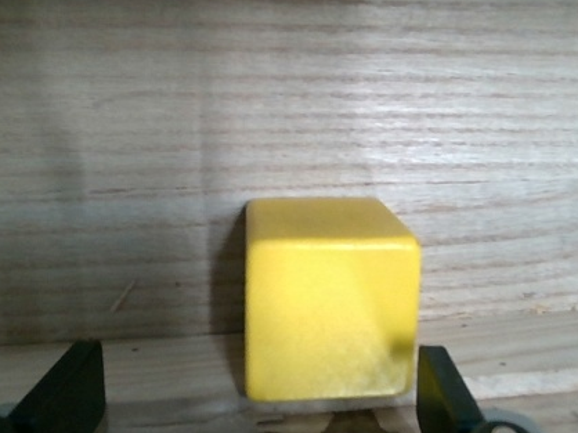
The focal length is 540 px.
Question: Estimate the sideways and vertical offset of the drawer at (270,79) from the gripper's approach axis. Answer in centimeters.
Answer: Right by 0.1cm, up by 8.6cm

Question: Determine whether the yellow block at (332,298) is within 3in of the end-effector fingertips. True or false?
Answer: True

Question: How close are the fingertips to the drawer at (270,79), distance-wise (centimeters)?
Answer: 9.1cm

